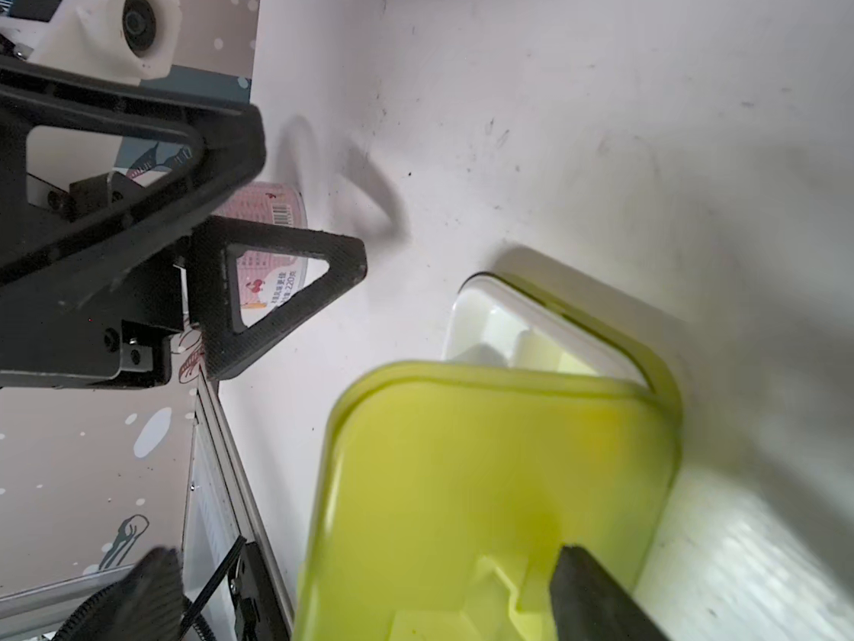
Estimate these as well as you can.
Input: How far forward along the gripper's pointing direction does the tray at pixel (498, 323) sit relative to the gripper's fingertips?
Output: around 6.9cm
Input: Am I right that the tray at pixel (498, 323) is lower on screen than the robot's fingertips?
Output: no
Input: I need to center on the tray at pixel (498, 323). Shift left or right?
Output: right
